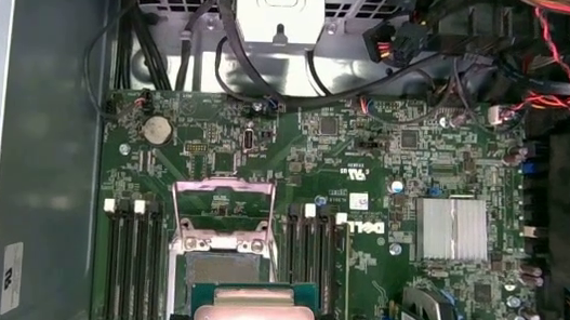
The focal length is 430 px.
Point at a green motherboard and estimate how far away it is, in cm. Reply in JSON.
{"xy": [379, 212], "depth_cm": 30.3}
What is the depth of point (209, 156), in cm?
30.8
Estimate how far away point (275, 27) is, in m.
0.232
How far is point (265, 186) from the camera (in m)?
0.305
